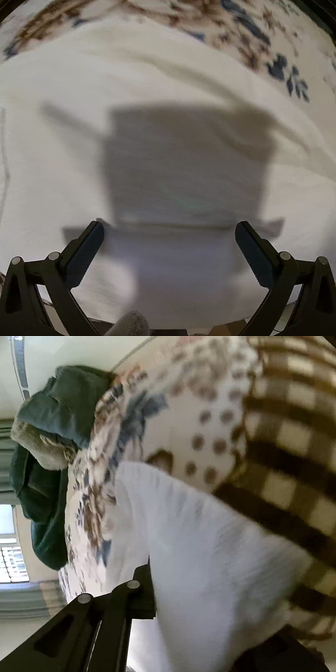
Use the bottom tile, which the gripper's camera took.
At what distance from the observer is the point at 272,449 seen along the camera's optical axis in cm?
8.6

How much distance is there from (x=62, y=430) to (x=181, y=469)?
43.5cm

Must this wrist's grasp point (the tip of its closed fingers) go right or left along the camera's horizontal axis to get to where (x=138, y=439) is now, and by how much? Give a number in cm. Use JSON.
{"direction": "left", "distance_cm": 3.5}

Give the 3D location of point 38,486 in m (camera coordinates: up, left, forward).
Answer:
(0.096, 0.617, 0.571)

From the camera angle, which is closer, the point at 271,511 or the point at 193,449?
the point at 271,511

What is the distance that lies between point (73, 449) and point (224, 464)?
0.601 meters

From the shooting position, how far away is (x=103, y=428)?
0.322 meters

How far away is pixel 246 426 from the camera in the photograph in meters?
0.098

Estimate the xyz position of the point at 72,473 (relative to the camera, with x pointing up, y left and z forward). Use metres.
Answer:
(0.130, 0.385, 0.556)

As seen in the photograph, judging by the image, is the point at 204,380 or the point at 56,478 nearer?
the point at 204,380

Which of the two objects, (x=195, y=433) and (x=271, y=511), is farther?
(x=195, y=433)

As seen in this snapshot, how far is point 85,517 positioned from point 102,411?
29.3 centimetres

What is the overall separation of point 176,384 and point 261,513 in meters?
0.168

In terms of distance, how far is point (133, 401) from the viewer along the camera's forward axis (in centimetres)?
22.3

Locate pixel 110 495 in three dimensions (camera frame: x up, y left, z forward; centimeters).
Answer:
(1.6, 10.2, 26.9)

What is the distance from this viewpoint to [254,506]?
0.313 ft

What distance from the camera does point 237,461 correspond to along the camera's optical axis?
106 mm

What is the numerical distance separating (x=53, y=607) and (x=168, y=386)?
9.288 ft

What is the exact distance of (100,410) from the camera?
359 mm

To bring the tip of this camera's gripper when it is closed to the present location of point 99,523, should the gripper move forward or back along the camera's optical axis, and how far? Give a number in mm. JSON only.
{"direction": "forward", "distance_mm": 176}

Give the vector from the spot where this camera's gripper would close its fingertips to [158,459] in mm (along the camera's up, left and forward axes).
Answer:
(90, 4, 42)

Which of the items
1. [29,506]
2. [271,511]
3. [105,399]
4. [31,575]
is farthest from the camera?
[31,575]

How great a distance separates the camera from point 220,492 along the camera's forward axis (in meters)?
0.115

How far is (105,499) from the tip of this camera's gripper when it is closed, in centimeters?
19.9

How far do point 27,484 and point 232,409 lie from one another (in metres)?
0.835

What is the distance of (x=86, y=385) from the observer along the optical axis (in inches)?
12.91

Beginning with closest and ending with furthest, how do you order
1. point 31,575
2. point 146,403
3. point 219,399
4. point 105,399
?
point 219,399 < point 146,403 < point 105,399 < point 31,575
